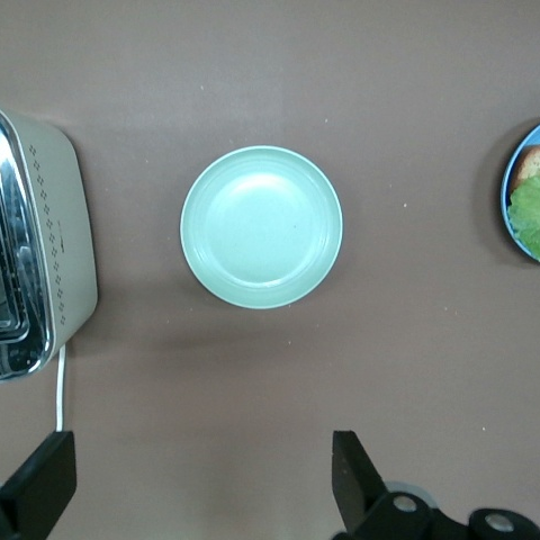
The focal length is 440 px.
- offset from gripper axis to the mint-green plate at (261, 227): 1.8 inches to the right, 3.4 inches up
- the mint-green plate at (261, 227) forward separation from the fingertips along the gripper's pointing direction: 15.5 inches
